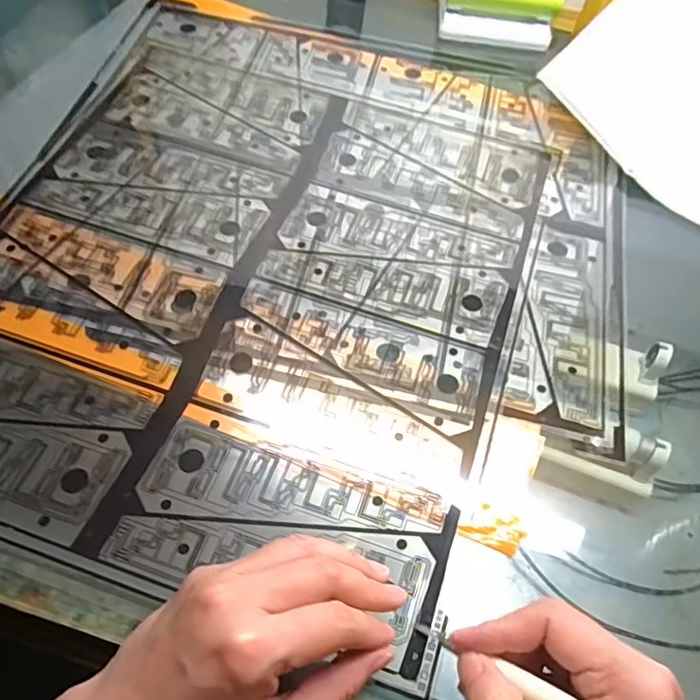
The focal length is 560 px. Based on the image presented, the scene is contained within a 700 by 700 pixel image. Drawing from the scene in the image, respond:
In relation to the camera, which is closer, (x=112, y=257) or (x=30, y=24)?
(x=112, y=257)

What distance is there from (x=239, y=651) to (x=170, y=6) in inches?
21.78

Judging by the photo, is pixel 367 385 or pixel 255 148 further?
pixel 255 148

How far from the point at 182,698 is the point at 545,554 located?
0.346 m

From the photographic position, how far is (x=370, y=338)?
34.4 cm

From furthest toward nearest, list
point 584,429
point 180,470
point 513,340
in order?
point 513,340, point 584,429, point 180,470

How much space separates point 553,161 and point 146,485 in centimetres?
38.0

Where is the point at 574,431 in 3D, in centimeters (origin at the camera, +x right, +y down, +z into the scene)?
(12.8, 4.9, 31.8)

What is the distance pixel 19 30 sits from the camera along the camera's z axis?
59.0cm

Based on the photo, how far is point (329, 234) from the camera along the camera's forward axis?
0.394 metres

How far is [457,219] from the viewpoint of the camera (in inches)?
16.38

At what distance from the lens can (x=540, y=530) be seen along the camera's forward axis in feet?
1.498

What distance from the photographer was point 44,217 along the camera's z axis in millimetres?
381

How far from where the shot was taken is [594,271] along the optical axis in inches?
15.68

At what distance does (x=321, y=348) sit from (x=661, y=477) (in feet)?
1.204

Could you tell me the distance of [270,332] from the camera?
1.117ft

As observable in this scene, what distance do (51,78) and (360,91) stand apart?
0.242 meters

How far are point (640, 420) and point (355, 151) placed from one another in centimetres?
36.0

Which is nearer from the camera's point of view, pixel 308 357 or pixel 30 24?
pixel 308 357

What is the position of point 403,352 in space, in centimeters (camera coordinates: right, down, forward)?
(3.2, 0.5, 34.0)

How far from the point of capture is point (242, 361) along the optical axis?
12.76 inches

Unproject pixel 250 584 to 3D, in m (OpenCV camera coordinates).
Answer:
(-0.039, 0.094, 0.206)

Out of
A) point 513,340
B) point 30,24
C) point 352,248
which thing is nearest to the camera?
point 513,340
